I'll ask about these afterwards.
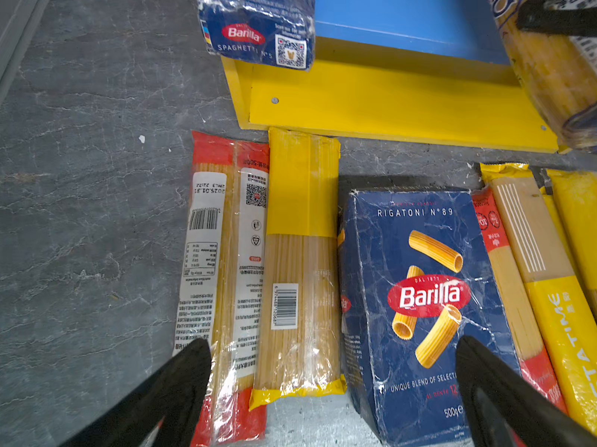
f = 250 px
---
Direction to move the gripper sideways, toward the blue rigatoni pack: right.
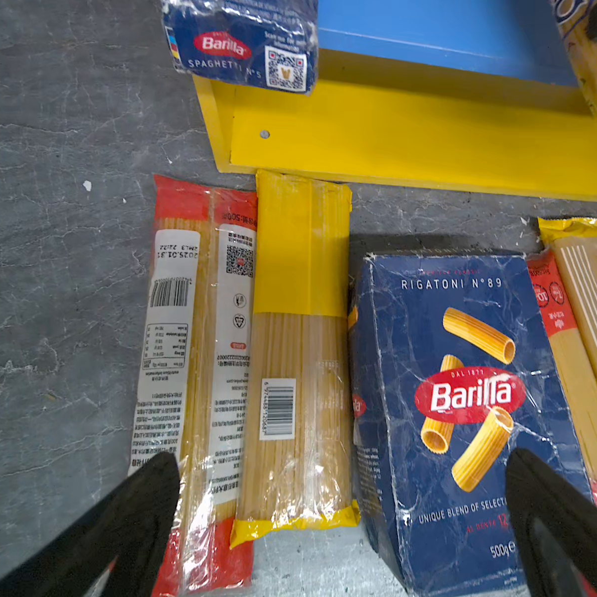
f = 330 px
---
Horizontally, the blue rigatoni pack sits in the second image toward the right.
